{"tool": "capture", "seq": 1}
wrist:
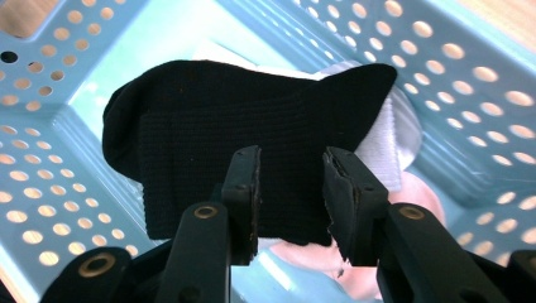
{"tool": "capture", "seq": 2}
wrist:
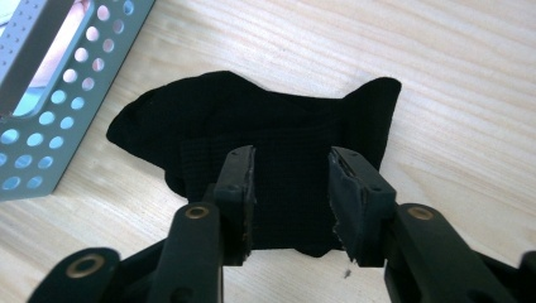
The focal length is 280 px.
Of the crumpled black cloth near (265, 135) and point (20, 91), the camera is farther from the crumpled black cloth near (265, 135).
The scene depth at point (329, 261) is 7.2 in.
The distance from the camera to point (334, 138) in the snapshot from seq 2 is 7.0 in.
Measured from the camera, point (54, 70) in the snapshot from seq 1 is 7.8 in away.
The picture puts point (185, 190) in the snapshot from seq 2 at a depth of 7.6 in.
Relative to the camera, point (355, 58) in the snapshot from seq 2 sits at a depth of 7.7 in.
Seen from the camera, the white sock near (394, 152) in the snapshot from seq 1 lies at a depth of 5.8 in.
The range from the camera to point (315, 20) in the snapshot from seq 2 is 7.9 in.
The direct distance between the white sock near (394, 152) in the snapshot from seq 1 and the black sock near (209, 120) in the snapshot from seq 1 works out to 4.1 in.
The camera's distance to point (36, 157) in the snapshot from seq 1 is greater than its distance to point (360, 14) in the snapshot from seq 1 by 2.0 in.
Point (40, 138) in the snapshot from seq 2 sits 6.7 in from the camera.
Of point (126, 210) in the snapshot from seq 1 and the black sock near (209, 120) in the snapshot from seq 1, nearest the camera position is the black sock near (209, 120) in the snapshot from seq 1.
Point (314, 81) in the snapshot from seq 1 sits 5.9 in from the camera.
